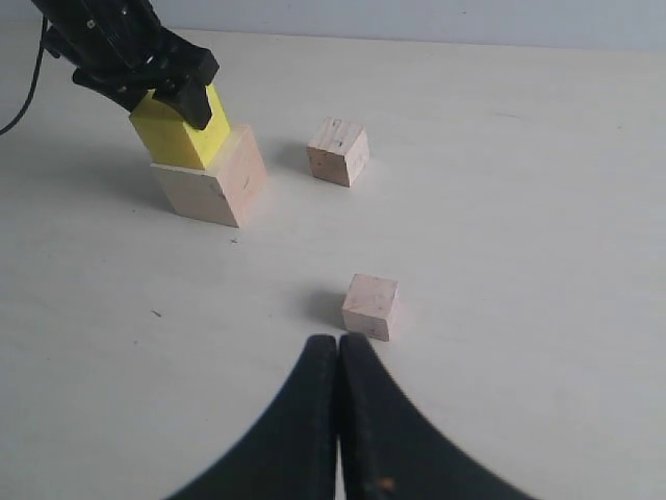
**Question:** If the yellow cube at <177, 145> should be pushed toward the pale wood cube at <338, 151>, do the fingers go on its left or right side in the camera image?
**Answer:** left

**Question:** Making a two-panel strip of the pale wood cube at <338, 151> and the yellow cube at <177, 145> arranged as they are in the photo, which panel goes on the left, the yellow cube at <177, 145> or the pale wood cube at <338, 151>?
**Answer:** the yellow cube

